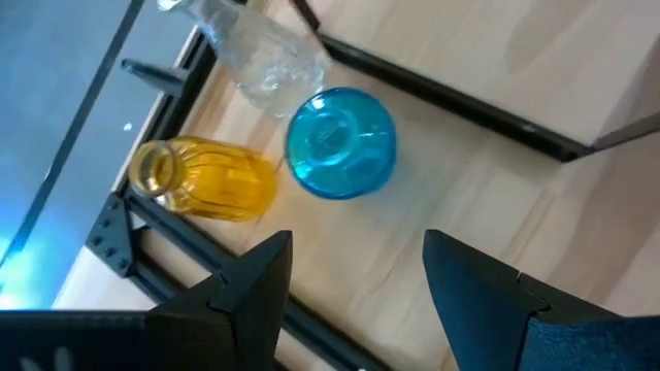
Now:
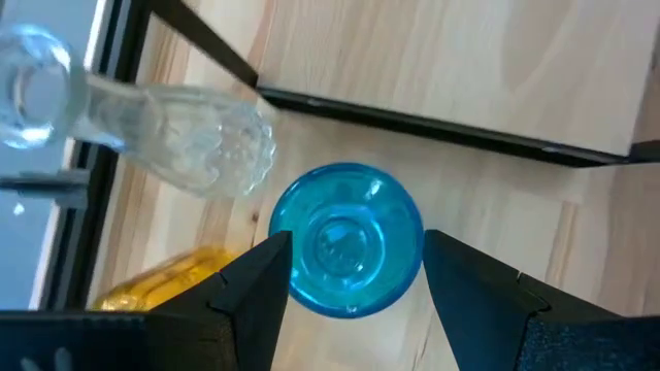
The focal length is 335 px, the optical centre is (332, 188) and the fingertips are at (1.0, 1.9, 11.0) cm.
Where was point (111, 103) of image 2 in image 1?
[217, 5]
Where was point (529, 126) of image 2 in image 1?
[516, 104]
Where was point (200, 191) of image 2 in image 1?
[258, 98]
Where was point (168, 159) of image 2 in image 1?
[244, 62]
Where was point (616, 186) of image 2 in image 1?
[596, 187]
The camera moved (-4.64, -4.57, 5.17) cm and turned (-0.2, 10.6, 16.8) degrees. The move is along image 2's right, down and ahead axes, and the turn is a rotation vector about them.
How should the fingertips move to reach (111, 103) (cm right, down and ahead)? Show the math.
In image 1: (217, 5)
Lens distortion: small
Without the rotation = (217, 5) rotated by (0.2, -10.6, -16.8) degrees = (87, 40)
Shift in y = 40 - 103 = -63 px
Pixels from centre = 40 - 188 = -148 px
Depth = (focal length · move down - pixels from centre · move ahead) / shift = (335 · (-4.57) - (-148) · 5.17) / (-63) = (-1530.95 - (-765.16)) / (-63) = -765.79 / (-63) = 12.2 cm
Right of the camera = (x - centre x) · depth / focal length = (111 - 332) · 12.2 / 335 = -8.0 cm
Down from the camera = (y - centre y) · depth / focal length = (103 - 188) · 12.2 / 335 = -3.1 cm
From the fingertips = (right, down, depth) - fingertips = (-8.0, -3.1, 12.2) - (1.0, 1.9, 11.0) = (-9.0, -5.0, 1.2) cm
If I closed now, would that point be between the fingertips? no
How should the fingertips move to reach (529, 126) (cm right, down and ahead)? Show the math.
In image 1: (516, 104)
Lens distortion: small
Without the rotation = (516, 104) rotated by (0.2, -10.6, -16.8) degrees = (414, 71)
Shift in x = 414 - 529 = -115 px
Pixels from centre = 414 - 332 = 82 px
Depth = (focal length · move right - pixels from centre · move ahead) / shift = (335 · (-4.64) - 82 · 5.17) / (-115) = (-1554.4 - 423.94) / (-115) = -1978.34 / (-115) = 17.2 cm
Right of the camera = (x - centre x) · depth / focal length = (529 - 332) · 17.2 / 335 = 10.1 cm
Down from the camera = (y - centre y) · depth / focal length = (126 - 188) · 17.2 / 335 = -3.2 cm
From the fingertips = (right, down, depth) - fingertips = (10.1, -3.2, 17.2) - (1.0, 1.9, 11.0) = (9.1, -5.1, 6.2) cm
If I closed now, would that point be between the fingertips? no
